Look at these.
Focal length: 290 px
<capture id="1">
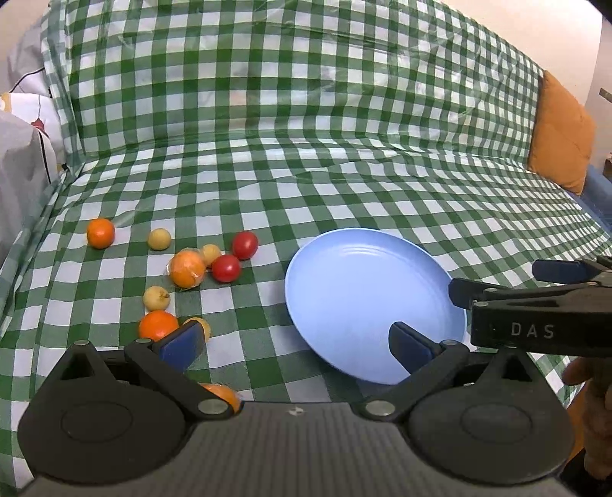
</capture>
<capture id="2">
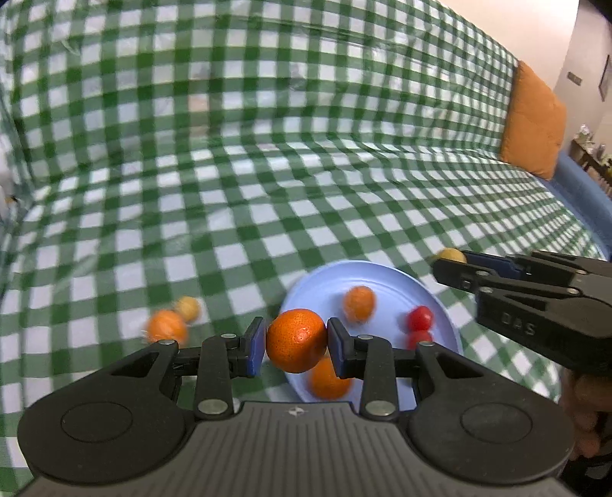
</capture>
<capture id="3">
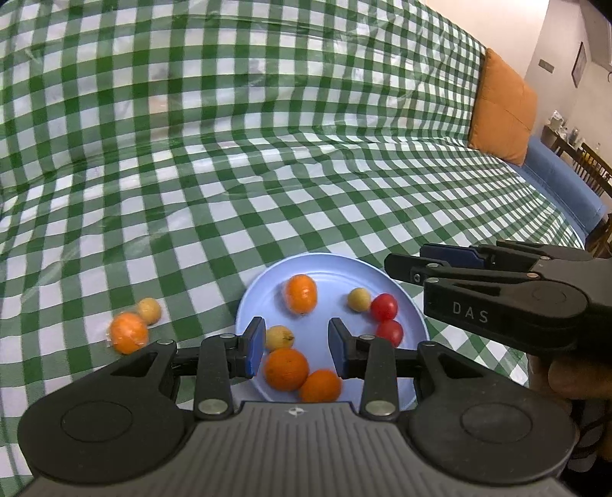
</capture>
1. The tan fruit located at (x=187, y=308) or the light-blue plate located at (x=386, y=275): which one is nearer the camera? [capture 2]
the tan fruit
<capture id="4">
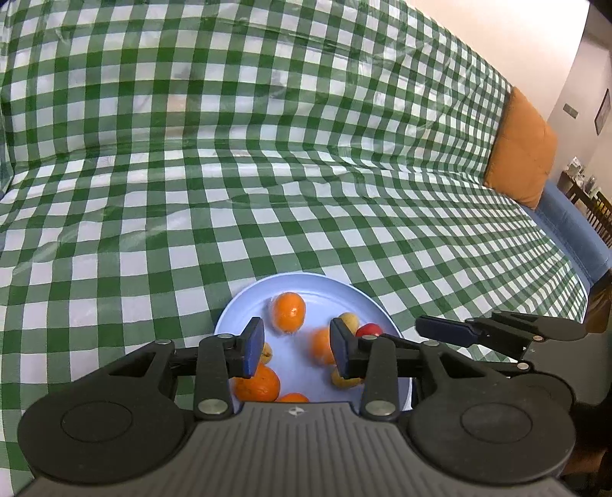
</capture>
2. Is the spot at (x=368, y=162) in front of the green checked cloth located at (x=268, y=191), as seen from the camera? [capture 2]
no
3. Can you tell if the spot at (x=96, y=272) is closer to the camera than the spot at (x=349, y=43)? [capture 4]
yes
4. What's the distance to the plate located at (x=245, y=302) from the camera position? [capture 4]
~28.4 centimeters
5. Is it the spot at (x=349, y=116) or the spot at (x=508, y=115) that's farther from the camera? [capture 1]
the spot at (x=508, y=115)
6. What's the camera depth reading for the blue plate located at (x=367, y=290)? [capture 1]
~31.1 centimeters
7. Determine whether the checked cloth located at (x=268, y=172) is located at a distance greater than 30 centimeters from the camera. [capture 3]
yes
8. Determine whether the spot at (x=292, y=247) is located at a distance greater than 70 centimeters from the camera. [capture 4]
no
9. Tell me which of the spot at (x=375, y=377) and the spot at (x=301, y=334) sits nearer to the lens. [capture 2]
the spot at (x=375, y=377)
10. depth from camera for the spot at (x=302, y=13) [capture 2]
~38.4 centimeters
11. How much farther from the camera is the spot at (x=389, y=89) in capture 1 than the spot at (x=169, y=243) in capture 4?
22.8 centimeters
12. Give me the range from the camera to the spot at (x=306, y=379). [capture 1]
~23.1 centimeters
